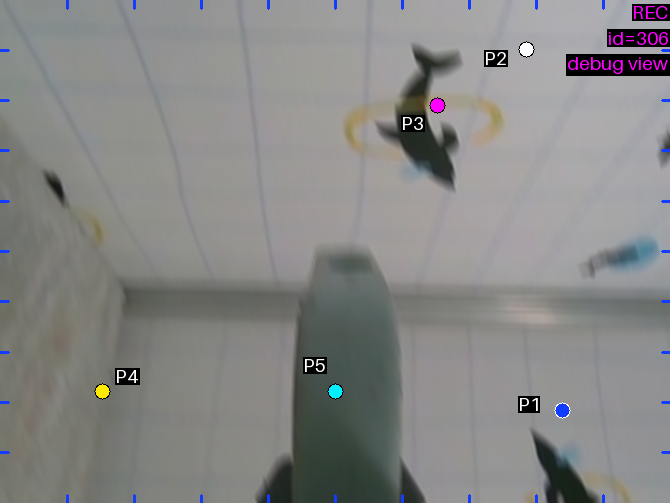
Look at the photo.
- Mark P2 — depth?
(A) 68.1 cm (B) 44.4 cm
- (B)
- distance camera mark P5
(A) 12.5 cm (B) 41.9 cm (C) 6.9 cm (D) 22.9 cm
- (C)
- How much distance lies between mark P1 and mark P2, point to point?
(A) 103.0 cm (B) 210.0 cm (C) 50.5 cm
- (C)
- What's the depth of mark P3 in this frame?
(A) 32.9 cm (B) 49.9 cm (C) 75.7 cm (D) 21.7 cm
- (B)
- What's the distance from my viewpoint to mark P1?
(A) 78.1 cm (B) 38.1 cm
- (A)
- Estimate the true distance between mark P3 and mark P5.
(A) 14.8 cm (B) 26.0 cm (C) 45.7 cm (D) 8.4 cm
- (C)
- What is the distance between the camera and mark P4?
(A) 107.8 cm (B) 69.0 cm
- (B)
